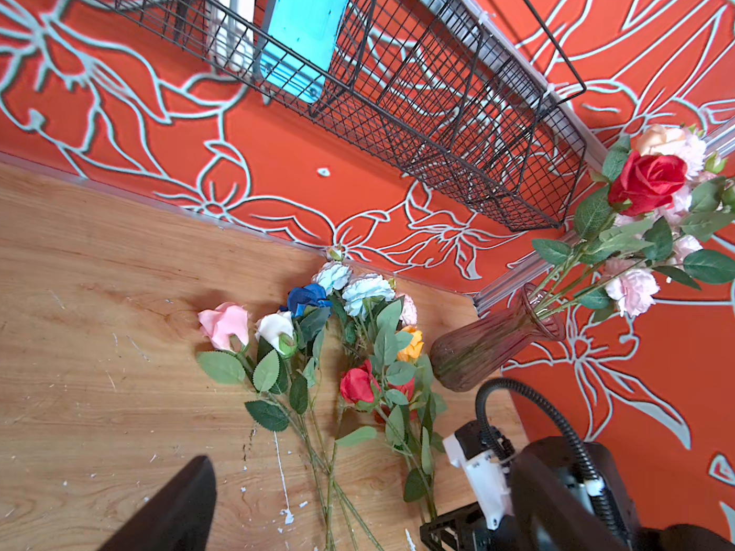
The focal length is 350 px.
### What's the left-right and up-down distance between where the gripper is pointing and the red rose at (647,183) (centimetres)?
right 26.7 cm, up 1.0 cm

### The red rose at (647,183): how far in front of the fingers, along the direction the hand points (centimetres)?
approximately 25.9 cm

